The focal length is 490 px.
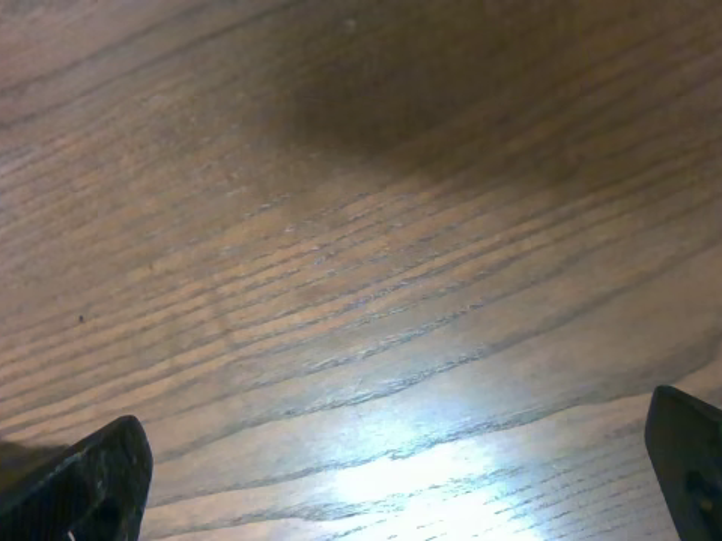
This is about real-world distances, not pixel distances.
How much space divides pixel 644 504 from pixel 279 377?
0.15m

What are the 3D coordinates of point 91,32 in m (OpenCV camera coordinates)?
(-0.105, -0.093, 0.193)

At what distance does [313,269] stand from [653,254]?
4.95 inches

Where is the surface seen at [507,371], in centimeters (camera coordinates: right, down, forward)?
(5.6, 3.8, 18.3)

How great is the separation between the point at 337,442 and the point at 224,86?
0.14 metres

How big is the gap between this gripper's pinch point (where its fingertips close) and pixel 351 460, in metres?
0.11

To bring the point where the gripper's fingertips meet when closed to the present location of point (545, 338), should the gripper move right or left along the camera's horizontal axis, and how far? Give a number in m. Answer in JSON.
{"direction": "right", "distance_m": 0.065}

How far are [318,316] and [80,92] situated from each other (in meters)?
0.13

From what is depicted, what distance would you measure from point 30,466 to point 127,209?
11.9 cm

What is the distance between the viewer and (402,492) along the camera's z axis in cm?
19.2

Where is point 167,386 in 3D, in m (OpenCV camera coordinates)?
(-0.078, 0.047, 0.202)

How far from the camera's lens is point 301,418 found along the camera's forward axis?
19.5 centimetres

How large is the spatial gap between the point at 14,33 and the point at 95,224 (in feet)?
0.27

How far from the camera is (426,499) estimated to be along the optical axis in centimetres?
19.1

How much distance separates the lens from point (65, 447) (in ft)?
0.69

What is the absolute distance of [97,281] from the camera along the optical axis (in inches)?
7.93

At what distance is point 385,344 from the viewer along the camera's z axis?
0.617ft

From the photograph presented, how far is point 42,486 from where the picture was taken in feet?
0.23

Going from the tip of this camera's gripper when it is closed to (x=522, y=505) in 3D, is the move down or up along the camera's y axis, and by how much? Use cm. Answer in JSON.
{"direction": "down", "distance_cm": 5.7}

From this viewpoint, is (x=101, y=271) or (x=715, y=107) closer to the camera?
(x=715, y=107)

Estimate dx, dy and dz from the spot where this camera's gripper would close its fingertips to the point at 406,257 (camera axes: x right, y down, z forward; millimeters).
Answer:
(13, -39, 89)

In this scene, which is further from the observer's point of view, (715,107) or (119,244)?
(119,244)

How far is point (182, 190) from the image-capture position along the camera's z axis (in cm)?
19.3

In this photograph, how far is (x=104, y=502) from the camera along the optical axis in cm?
8.3
